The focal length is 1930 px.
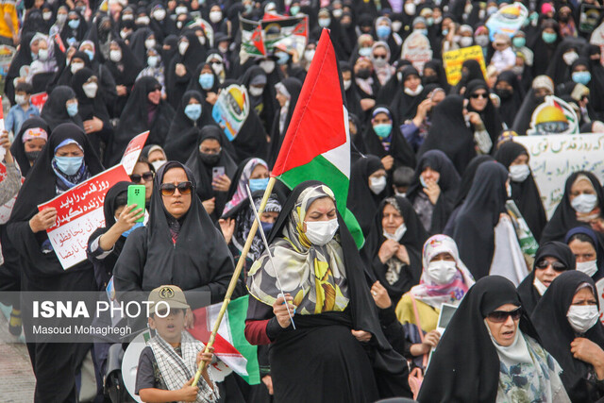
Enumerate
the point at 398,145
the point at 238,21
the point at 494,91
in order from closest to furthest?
the point at 398,145, the point at 494,91, the point at 238,21

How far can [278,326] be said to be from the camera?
25.9ft

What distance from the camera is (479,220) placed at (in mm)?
13937

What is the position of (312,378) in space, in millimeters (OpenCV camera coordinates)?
(45, 743, 8070)

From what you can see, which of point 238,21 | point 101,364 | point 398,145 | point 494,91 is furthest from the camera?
point 238,21

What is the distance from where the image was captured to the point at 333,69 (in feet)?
30.3

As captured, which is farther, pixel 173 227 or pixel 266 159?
pixel 266 159

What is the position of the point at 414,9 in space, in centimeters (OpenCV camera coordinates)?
(196, -334, 3356)

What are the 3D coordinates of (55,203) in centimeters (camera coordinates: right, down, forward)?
(-144, 1, 1127)

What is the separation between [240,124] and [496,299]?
1131 centimetres

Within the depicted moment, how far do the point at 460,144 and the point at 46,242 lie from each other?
26.0 feet

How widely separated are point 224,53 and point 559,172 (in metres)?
13.8

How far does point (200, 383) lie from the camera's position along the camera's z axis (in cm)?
830

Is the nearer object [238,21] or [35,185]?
[35,185]

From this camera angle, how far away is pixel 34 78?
2542 centimetres

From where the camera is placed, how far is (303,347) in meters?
8.09

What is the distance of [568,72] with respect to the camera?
25.1m

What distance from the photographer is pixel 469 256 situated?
1369cm

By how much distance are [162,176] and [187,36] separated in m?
18.9

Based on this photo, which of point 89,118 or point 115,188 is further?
point 89,118

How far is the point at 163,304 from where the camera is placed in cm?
836

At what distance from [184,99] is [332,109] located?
36.9 feet

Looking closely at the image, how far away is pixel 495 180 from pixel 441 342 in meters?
6.16
